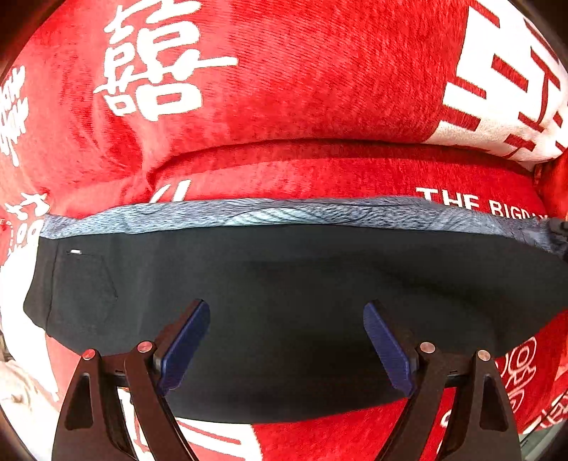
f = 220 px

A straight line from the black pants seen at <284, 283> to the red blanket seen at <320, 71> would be 190 mm long.
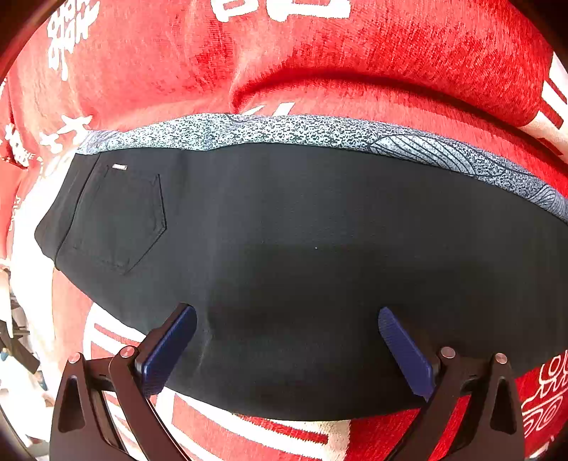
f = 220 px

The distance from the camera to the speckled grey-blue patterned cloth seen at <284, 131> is 158 mm.
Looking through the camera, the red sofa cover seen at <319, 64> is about 150 mm away.
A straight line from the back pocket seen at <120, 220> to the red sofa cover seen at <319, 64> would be 245 mm long.
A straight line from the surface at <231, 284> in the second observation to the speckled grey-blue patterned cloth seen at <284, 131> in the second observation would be 123 mm long.
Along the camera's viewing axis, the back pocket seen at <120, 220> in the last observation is 176 mm out.
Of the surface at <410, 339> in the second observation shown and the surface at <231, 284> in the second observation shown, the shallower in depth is the surface at <410, 339> in the second observation shown.
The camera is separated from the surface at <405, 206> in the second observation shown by 138 mm.
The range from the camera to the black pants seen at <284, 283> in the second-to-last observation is 181 mm.
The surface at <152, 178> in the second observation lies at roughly 187 mm from the camera.
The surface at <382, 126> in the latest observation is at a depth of 135 mm.
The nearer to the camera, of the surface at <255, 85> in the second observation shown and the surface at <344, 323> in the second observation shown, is the surface at <344, 323> in the second observation shown.
